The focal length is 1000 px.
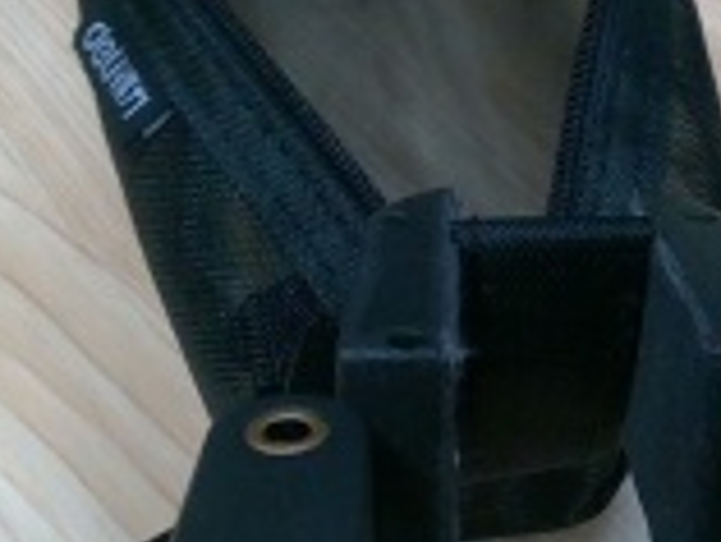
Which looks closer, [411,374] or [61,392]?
[411,374]

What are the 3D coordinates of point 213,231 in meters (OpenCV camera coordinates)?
(-0.019, -0.005, 0.131)

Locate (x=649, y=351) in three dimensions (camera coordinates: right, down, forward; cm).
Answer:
(2.7, 0.7, 9.1)

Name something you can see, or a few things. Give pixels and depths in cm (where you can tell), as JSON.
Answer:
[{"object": "black mesh pouch", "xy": [388, 75]}, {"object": "zipper tape", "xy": [236, 176], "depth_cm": 12.8}, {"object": "small white label", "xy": [112, 75]}]

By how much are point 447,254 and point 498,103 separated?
13.9 cm

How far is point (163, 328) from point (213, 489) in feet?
0.397

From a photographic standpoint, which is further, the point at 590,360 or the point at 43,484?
the point at 43,484

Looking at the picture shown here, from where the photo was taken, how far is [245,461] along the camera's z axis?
7.1 cm

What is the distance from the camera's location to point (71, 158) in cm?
21.2

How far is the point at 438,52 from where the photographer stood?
23.3 cm

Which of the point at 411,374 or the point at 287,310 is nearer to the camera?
the point at 411,374

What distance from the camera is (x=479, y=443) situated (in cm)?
10.2

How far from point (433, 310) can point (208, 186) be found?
5.9cm

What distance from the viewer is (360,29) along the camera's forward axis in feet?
0.781

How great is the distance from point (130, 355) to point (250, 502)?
121 mm

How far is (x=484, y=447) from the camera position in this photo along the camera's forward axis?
0.103 metres

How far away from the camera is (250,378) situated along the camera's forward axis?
12.2 cm

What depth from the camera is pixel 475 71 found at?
0.752ft
